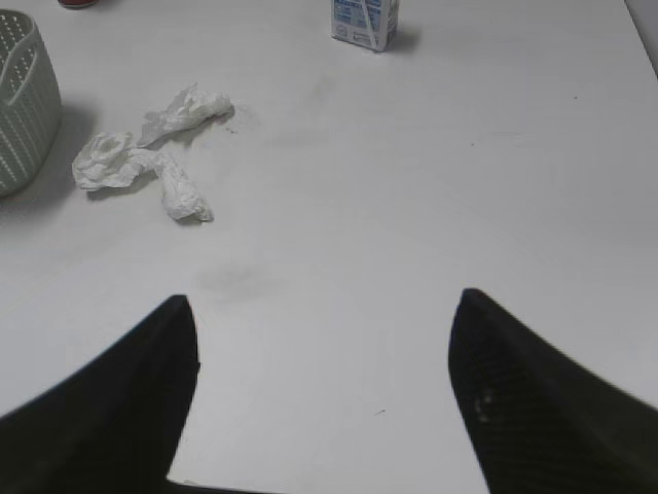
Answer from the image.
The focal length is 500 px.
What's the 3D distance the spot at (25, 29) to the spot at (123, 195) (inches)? 6.2 inches
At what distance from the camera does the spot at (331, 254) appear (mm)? 386 millimeters
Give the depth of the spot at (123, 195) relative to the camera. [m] 0.428 meters
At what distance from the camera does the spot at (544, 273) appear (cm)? 36.9 centimeters
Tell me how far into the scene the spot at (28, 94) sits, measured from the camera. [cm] 39.9 centimeters
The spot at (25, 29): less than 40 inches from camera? yes
